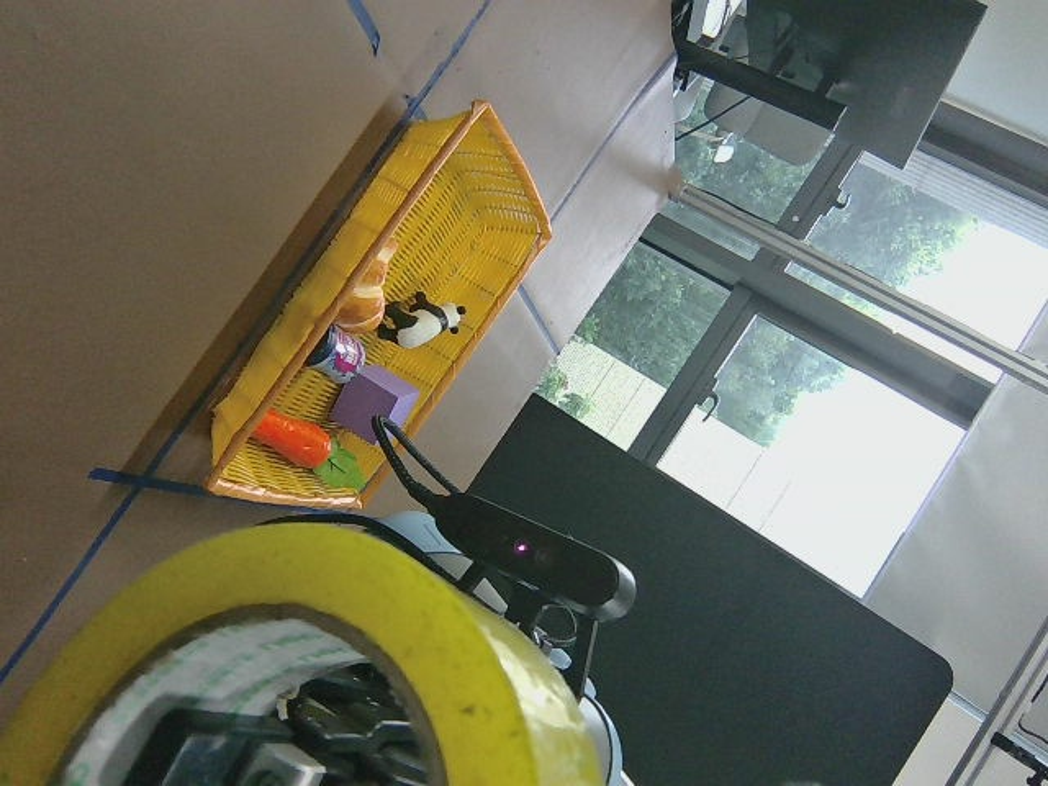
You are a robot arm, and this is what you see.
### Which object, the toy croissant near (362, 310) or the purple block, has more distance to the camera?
the purple block

